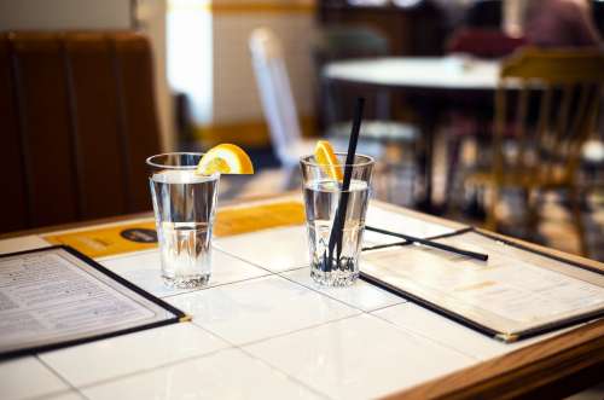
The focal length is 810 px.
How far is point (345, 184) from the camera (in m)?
1.060
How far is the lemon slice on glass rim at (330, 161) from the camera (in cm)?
112.5
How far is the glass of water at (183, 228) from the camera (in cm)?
106.2
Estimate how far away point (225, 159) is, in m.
1.084
